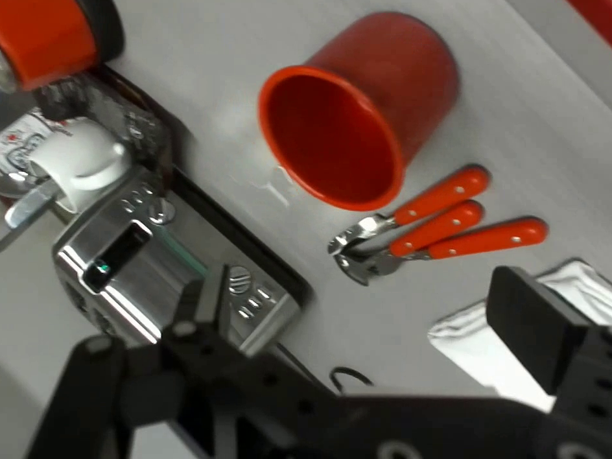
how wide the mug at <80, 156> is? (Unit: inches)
About 3.4 inches.
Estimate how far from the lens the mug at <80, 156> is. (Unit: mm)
About 575 millimeters.
